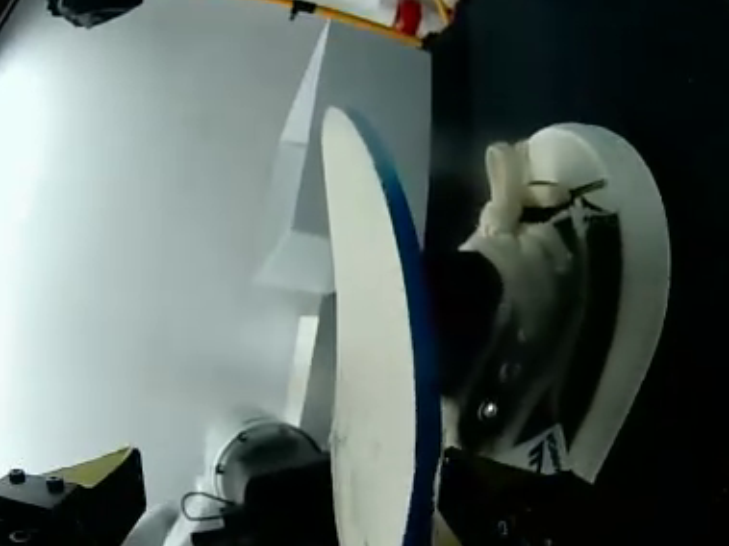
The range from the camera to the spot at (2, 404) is 46.7in.
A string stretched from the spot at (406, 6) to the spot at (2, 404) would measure 110.4in.
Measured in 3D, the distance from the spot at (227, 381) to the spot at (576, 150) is 63.0in.
